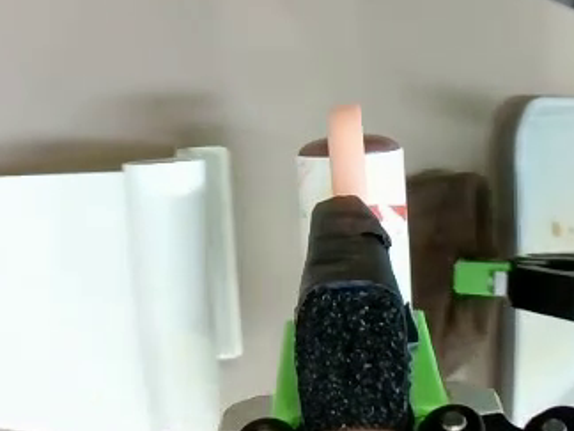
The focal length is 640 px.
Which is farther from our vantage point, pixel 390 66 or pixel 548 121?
pixel 548 121

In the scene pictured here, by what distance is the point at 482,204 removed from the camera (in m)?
0.501

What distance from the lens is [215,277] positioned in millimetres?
214

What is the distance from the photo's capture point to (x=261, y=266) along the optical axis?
348mm

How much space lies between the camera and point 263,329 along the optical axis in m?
0.351

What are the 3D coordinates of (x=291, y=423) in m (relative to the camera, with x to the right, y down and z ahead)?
(0.001, 0.037, 0.111)

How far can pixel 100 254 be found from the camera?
0.707 ft

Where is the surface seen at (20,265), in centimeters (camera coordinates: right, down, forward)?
(-9.9, 1.9, 22.3)

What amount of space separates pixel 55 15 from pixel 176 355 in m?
0.155

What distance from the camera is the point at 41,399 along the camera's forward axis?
9.11 inches

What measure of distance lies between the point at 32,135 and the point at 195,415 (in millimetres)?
134

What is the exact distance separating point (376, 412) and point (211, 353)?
0.113 m

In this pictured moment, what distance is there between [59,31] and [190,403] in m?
0.164

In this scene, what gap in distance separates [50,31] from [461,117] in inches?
12.98

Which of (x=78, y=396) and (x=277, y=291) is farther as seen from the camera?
(x=277, y=291)

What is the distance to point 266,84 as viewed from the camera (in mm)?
340

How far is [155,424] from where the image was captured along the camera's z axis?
8.50 inches

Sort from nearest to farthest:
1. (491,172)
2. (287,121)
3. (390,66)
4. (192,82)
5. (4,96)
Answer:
(4,96), (192,82), (287,121), (390,66), (491,172)

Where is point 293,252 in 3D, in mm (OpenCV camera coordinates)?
(3, 21, 363)

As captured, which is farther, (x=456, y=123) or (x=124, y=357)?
(x=456, y=123)

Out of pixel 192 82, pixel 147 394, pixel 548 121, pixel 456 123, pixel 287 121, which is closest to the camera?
pixel 147 394

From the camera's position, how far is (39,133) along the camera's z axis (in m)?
0.255

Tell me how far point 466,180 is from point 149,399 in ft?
1.114
